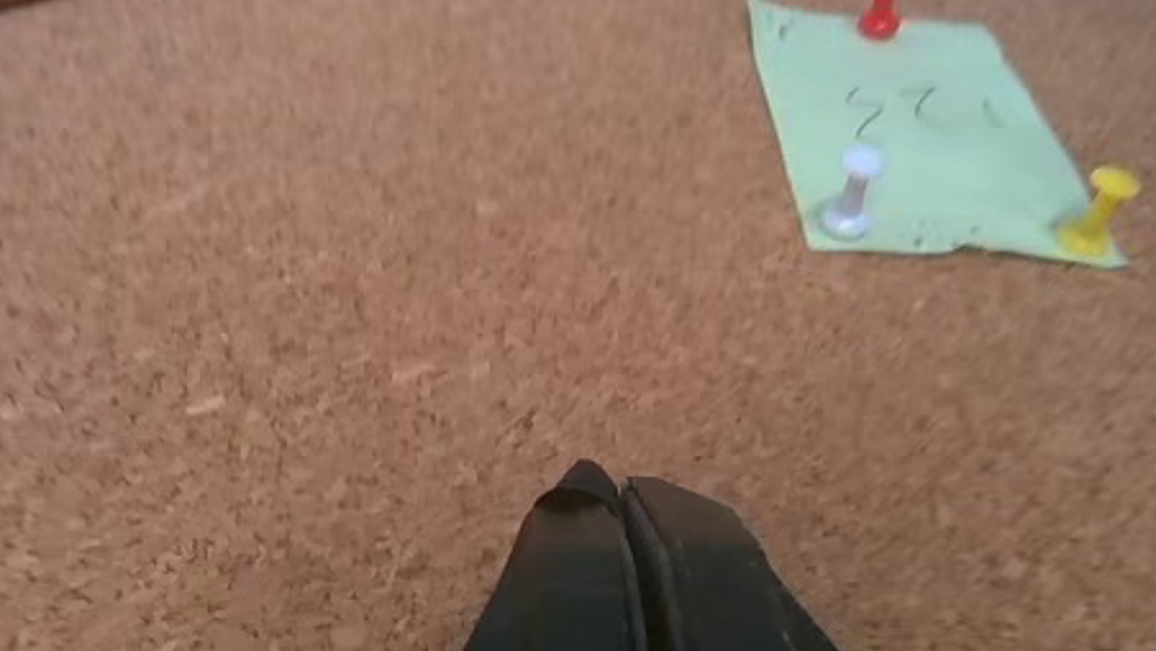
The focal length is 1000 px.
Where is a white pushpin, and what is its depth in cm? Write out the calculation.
Location: (847, 216)
Endpoints: (842, 236), (862, 143)
Span in the image = √((862 - 842)² + (236 - 143)²) = 95 px
Real span ≈ 1.4 cm
Depth = focal length × real span / span in the image = 1000 × 1.4 / 95 = 14.7 cm
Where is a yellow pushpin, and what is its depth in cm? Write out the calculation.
Location: (1085, 237)
Endpoints: (1077, 251), (1118, 169)
Span in the image = √((1118 - 1077)² + (251 - 169)²) = 92 px
Real span ≈ 1.3 cm
Depth = focal length × real span / span in the image = 1000 × 1.3 / 92 = 14.1 cm
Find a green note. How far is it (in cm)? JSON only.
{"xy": [977, 170], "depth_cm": 16.5}
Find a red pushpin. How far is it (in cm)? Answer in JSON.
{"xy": [880, 19], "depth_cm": 19.2}
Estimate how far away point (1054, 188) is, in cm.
16.3
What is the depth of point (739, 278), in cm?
14.4
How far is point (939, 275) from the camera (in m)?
0.148
